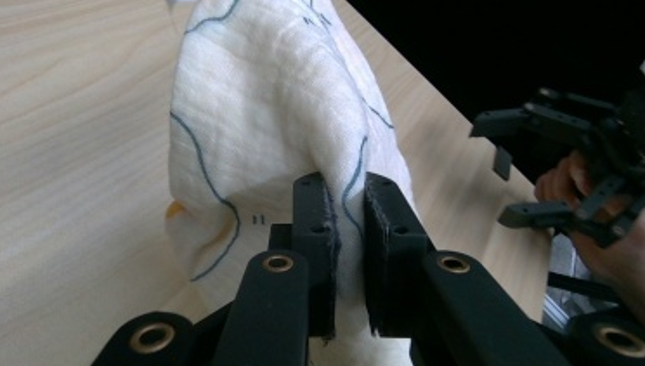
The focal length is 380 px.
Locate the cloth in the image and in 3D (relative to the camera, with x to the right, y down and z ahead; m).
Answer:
[273,118], at (-0.013, -0.017, 0.100)

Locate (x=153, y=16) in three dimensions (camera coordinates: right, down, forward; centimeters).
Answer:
(-12.2, -12.0, 26.3)

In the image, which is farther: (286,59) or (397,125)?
(397,125)

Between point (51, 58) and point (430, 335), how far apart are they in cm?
24.5

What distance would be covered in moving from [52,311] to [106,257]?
0.099 feet

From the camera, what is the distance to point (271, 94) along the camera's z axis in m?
0.100

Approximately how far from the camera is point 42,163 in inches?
7.03

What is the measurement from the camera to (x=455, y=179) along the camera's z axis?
0.355m

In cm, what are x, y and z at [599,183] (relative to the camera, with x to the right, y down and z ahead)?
(19.2, 0.0, 26.8)

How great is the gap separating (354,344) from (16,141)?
0.628 feet

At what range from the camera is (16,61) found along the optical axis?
0.196 meters

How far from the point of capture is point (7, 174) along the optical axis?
16.9 cm

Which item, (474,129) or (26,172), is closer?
(26,172)

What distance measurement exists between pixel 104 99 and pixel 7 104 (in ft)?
0.149

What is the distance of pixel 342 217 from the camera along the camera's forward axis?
0.093 m

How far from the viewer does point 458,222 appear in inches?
12.78

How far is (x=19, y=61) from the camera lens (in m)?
0.197

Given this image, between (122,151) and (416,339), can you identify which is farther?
(122,151)
